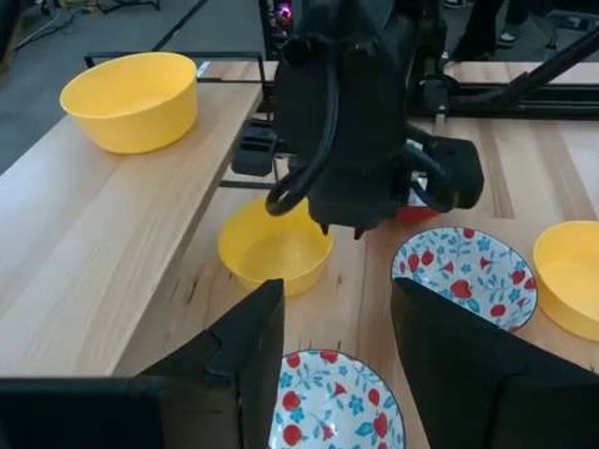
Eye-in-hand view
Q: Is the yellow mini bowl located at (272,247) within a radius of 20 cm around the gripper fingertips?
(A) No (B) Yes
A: (A)
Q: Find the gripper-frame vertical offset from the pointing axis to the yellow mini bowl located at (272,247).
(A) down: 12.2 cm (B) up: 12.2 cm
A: (A)
